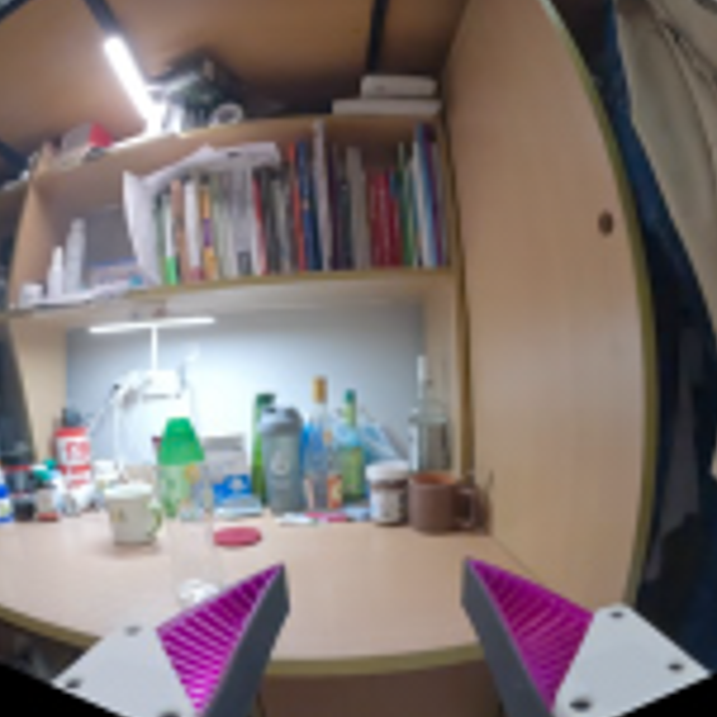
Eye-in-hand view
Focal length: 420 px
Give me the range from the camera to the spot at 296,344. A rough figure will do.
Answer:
44in.
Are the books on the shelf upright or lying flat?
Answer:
Mostly upright
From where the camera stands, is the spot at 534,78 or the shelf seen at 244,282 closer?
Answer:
The spot at 534,78.
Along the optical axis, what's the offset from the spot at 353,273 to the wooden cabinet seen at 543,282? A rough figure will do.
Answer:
-11in.
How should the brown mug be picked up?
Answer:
By its handle, keeping it upright
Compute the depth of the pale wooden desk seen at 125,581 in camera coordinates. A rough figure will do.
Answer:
17in.
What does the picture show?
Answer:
A gripper with magenta ribbed fingers faces a wooden desk holding bottles and mugs, with a shelf of books above.
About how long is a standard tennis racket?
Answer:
About 69 cm (27 inches)
